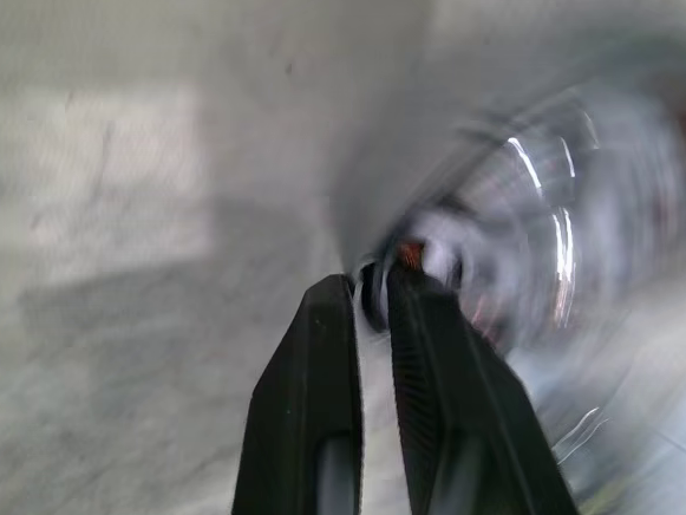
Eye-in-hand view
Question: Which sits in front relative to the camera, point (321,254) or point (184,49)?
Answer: point (184,49)

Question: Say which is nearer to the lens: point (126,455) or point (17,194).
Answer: point (17,194)

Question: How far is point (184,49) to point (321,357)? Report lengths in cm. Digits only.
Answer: 5.5

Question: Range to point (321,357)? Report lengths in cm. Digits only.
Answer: 6.9

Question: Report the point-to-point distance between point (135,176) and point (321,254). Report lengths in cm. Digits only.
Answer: 4.1

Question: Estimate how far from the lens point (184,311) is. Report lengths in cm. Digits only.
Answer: 9.4

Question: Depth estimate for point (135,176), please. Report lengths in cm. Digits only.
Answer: 8.0

